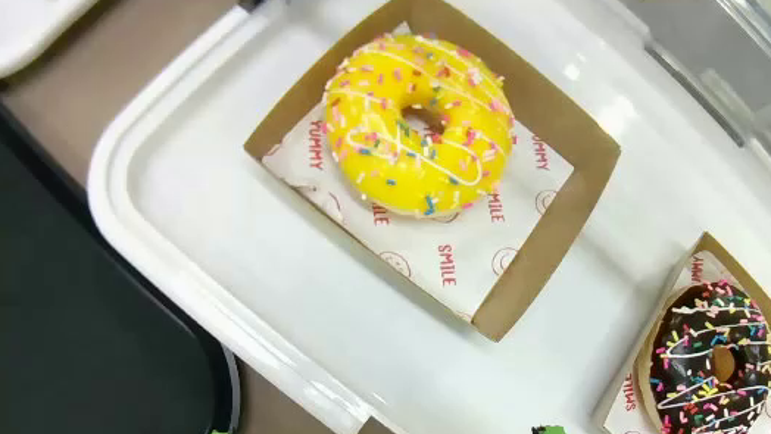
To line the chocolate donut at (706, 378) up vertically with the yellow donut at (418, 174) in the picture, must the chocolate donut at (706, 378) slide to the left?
yes

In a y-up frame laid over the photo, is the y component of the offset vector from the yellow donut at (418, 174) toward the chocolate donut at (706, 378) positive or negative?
negative

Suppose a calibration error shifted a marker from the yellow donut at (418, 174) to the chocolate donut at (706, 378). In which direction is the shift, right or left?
right

